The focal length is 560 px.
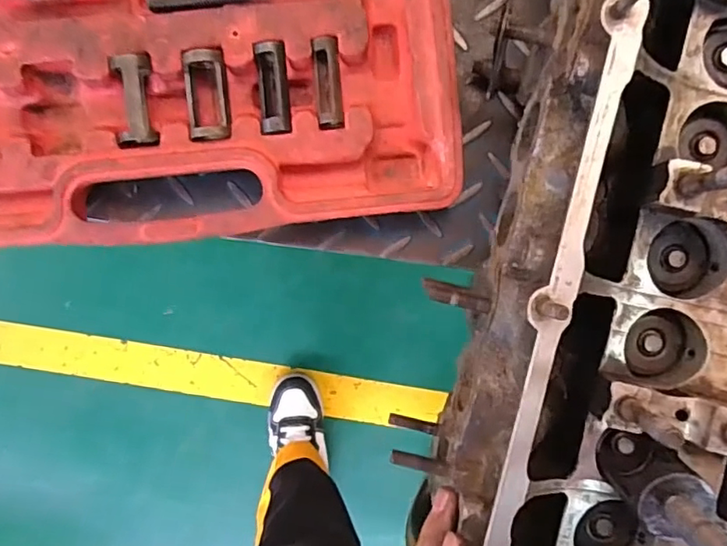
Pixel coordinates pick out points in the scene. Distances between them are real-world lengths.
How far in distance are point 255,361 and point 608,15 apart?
37.24 inches

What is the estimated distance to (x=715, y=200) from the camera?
0.229m

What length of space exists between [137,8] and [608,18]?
259 millimetres

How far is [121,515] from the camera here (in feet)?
3.678

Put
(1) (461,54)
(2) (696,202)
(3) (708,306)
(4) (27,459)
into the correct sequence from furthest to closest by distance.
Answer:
(4) (27,459), (1) (461,54), (3) (708,306), (2) (696,202)

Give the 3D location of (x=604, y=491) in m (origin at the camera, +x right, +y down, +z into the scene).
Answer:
(0.106, 0.096, 0.247)

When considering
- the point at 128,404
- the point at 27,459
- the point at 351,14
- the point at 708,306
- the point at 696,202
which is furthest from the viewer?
the point at 27,459

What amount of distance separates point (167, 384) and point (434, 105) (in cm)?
90.7

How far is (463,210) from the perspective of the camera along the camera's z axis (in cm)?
35.5

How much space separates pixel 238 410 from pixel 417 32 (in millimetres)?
912

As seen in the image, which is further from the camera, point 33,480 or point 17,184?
point 33,480

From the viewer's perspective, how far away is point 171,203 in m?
0.355

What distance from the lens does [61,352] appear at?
3.449ft

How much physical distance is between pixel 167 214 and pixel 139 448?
0.919m

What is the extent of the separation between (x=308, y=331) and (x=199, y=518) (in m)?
0.460

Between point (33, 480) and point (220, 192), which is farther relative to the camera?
point (33, 480)

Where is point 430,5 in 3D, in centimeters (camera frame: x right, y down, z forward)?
(3.8, -15.1, 31.7)

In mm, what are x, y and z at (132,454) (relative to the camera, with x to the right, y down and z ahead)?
(-466, 365, 1121)

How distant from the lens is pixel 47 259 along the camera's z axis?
101.4 centimetres

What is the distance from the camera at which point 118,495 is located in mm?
1121

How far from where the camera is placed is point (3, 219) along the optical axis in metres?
0.328

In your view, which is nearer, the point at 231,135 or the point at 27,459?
the point at 231,135

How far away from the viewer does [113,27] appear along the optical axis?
315 millimetres
